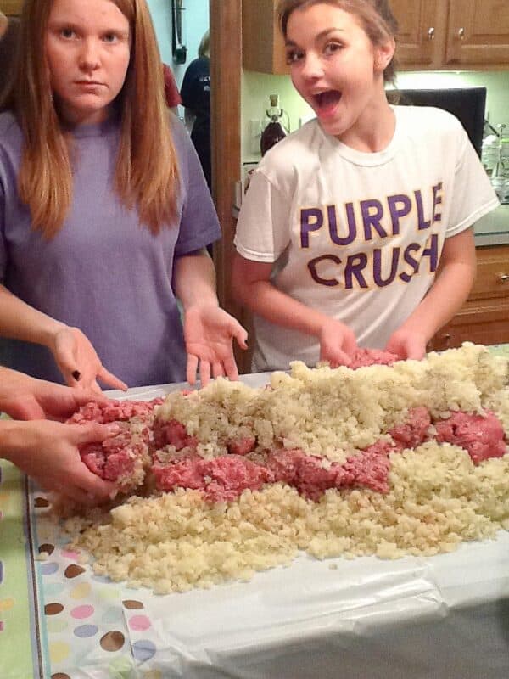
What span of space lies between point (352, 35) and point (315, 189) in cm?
24

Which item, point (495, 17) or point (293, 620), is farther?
point (495, 17)

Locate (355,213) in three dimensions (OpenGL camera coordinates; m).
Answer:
(0.16, 0.21, -1.18)

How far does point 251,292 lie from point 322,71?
37cm

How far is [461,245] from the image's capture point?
51.3 inches

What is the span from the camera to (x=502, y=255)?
2.29 meters

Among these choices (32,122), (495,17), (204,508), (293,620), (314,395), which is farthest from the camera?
(495,17)

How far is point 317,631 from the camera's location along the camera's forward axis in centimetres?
60

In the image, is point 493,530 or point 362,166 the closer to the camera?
point 493,530

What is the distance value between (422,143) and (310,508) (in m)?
0.75

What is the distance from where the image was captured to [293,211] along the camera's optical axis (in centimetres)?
118

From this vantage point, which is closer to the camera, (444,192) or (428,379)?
(428,379)

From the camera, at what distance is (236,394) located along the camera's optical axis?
83 centimetres

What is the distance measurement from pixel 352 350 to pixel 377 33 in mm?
514

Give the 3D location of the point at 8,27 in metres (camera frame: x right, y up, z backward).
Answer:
(-0.41, 0.52, -1.21)

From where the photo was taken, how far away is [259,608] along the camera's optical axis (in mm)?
618

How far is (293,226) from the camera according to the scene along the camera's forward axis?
3.87 feet

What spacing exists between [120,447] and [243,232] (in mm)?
547

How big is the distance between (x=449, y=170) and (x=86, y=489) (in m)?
0.85

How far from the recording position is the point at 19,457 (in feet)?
2.43

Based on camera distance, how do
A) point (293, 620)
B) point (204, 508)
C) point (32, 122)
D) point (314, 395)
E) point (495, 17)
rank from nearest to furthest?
point (293, 620), point (204, 508), point (314, 395), point (32, 122), point (495, 17)

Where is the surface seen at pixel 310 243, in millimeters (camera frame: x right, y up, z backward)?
(90, 156, -1181)

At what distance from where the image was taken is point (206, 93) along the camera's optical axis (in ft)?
8.64
